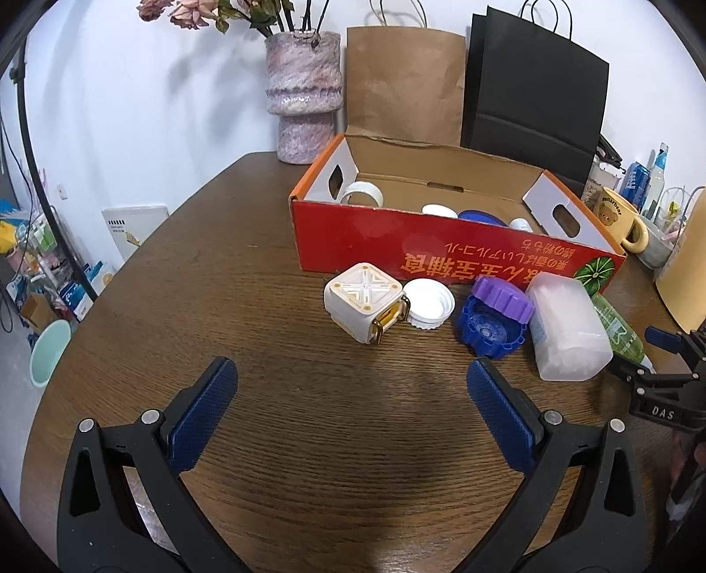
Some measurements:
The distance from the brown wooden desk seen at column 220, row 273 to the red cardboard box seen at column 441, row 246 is 19.3 cm.
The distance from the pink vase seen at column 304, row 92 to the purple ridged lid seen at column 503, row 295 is 38.3 cm.
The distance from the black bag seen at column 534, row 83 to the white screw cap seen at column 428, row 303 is 40.2 cm.
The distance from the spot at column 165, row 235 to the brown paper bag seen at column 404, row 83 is 42.0 cm.
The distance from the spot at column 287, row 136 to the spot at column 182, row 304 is 33.2 cm.
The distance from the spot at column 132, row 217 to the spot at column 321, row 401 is 96.3 cm.
